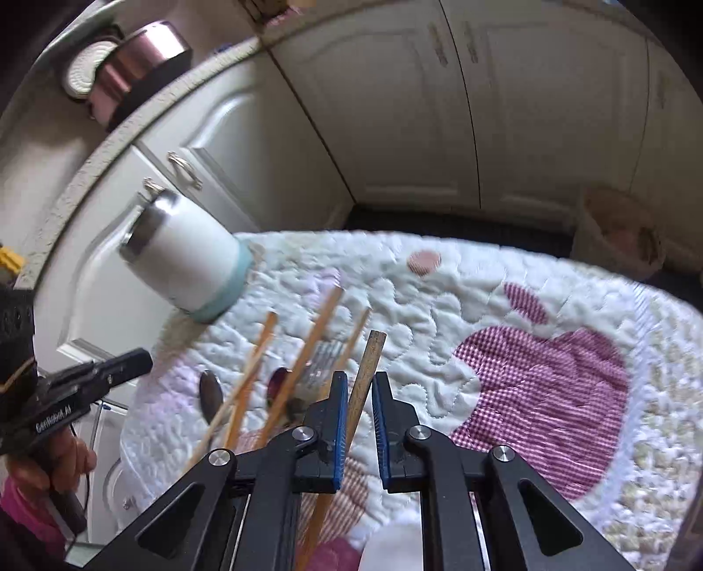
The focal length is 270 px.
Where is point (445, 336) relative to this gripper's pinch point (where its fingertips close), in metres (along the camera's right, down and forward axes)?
(0.058, -0.021, 0.038)

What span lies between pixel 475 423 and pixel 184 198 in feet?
0.986

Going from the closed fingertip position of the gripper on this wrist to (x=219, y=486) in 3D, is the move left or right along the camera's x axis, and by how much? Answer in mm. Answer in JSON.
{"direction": "left", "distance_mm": 36}

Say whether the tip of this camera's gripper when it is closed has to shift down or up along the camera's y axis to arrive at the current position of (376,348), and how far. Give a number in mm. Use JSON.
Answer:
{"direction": "up", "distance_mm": 19}

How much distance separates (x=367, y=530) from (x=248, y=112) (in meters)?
0.762

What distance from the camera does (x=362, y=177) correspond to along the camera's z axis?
33.06 inches

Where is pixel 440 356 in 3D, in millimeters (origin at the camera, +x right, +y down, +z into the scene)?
(55, 28, 163)

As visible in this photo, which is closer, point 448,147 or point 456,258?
point 456,258

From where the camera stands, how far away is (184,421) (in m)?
0.219

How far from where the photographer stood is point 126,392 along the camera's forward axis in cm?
39.1

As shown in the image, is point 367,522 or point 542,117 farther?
point 542,117

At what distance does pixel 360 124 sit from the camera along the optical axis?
2.084 feet

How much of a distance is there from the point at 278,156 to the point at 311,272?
56.0 centimetres

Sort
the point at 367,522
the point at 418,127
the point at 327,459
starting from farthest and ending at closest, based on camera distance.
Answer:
the point at 418,127 > the point at 367,522 > the point at 327,459

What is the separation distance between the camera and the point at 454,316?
0.170 metres

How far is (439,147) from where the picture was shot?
2.007ft

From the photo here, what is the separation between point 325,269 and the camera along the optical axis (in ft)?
0.751

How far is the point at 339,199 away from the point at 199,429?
0.856 m

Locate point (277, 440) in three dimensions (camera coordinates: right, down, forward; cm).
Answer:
(-2.4, 4.0, 7.6)

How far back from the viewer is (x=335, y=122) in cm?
65.2

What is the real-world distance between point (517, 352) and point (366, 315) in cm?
10.8

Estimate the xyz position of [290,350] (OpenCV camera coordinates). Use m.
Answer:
(-0.050, 0.030, 0.208)

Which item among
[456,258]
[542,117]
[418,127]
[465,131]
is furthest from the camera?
[418,127]

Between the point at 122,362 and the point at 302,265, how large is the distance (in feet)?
0.580

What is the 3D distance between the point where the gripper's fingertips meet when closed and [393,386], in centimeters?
4.6

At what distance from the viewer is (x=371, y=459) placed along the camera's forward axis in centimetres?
15.0

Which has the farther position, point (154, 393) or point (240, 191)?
point (240, 191)
